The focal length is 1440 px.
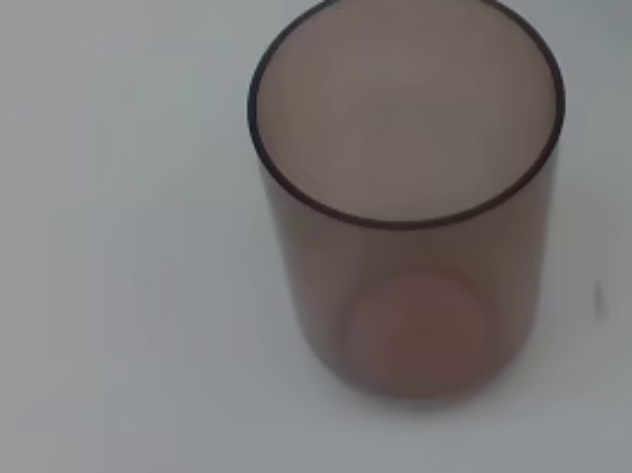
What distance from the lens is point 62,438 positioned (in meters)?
0.386

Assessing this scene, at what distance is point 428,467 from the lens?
0.380 meters

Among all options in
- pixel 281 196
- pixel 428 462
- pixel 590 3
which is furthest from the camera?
pixel 590 3

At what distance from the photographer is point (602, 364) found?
39.4 centimetres

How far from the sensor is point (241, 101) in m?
0.446

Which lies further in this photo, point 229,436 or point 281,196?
point 229,436

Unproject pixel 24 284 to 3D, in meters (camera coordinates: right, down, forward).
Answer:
(-0.081, 0.013, 0.412)

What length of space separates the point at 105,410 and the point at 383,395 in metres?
0.074

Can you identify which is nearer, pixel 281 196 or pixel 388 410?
pixel 281 196

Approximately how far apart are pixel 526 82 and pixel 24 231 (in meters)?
0.162

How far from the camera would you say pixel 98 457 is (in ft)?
1.259

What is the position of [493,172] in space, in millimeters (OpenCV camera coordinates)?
(44, -16, 358)

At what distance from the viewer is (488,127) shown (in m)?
0.354

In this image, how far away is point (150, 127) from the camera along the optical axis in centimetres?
44.2

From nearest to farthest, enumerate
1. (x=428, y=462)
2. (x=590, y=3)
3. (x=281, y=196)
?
(x=281, y=196) < (x=428, y=462) < (x=590, y=3)

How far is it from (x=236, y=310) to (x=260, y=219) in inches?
1.21

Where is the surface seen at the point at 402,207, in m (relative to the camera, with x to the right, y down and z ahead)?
(0.022, -0.007, 0.370)

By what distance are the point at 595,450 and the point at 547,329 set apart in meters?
0.038

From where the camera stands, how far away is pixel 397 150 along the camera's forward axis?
367mm

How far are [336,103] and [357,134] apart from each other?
13mm

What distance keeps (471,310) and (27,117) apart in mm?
166

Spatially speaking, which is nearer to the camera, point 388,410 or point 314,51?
point 314,51

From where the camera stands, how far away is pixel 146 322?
0.405 m
